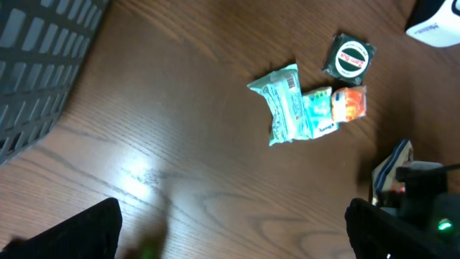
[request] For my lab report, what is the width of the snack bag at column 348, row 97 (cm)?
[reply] The true width of the snack bag at column 348, row 97 is 5.5 centimeters.
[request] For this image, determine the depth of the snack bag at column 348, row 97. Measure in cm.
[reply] Looking through the camera, the snack bag at column 348, row 97 is about 35.3 centimeters away.
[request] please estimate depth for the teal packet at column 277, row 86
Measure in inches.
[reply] The teal packet at column 277, row 86 lies at roughly 13.7 inches from the camera.
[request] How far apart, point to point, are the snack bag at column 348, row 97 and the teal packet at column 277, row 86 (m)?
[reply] The real-world distance between the snack bag at column 348, row 97 and the teal packet at column 277, row 86 is approximately 0.112 meters.
